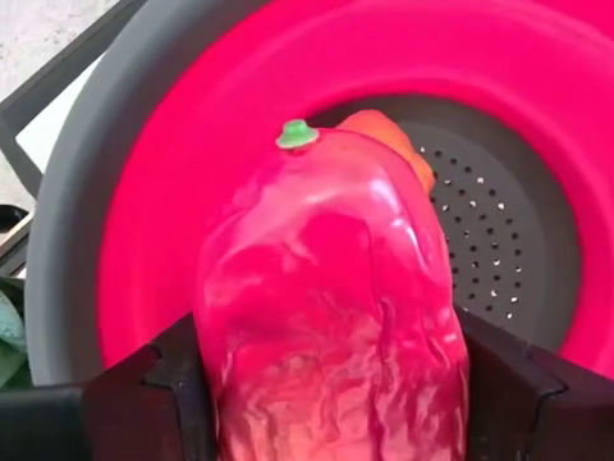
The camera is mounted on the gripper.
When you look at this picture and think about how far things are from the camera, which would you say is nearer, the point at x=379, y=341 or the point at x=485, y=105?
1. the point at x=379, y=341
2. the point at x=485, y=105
1
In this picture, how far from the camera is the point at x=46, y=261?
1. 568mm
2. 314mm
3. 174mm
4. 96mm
4
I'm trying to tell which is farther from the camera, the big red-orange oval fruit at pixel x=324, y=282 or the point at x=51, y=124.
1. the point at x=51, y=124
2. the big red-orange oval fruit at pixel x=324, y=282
1
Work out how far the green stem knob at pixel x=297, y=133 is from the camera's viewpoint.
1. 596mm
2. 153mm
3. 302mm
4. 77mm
4
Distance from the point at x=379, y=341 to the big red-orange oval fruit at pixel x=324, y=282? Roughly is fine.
14mm
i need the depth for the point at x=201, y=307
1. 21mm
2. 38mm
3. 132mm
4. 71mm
4
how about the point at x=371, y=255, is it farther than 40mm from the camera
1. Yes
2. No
1
